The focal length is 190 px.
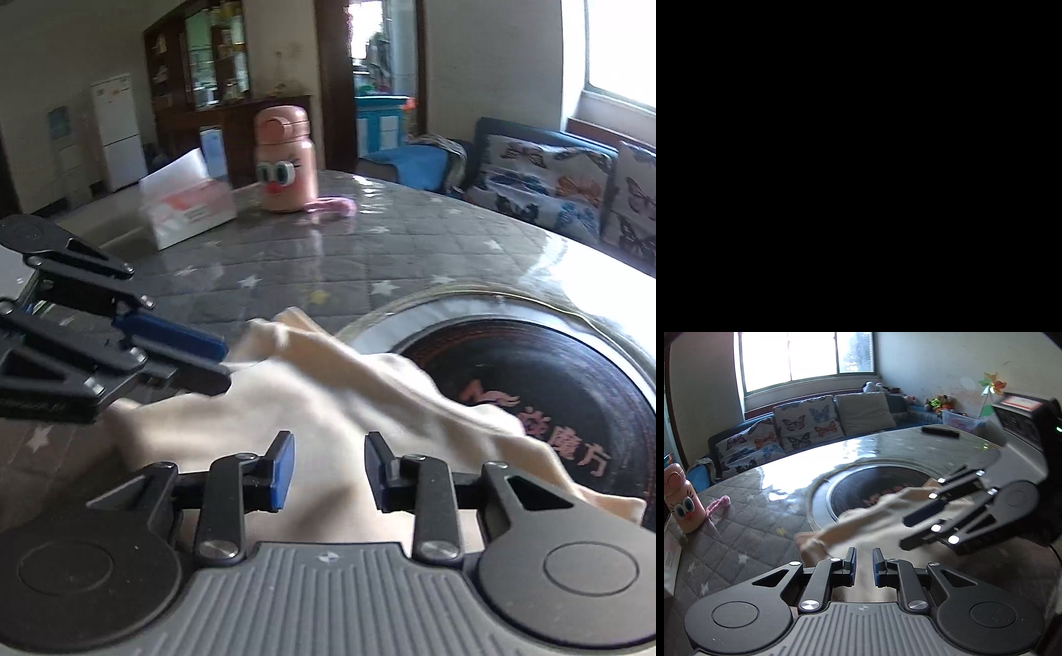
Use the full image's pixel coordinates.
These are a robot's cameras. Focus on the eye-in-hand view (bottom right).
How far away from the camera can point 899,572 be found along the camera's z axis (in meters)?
0.088

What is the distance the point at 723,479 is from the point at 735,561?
4.536 ft

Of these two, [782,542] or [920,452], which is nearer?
[782,542]

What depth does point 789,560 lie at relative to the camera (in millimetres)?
220

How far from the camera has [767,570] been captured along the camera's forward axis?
20.7 cm

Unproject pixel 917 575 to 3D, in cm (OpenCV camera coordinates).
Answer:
(2.6, 3.4, 8.5)

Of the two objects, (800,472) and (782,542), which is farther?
(800,472)

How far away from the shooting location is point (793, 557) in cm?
22.5

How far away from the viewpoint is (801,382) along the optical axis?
1.808 m

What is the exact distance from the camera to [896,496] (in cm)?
28.5

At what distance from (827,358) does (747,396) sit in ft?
4.030

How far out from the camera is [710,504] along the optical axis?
34.3 cm

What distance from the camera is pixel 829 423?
1.562 metres

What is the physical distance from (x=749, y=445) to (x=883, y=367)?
7.193 feet

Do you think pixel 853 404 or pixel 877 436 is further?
pixel 853 404

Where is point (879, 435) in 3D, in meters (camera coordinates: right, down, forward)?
(0.050, -0.246, 0.610)

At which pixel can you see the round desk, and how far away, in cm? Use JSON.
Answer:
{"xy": [769, 506], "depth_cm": 31.8}

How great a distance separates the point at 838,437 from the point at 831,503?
4.786ft
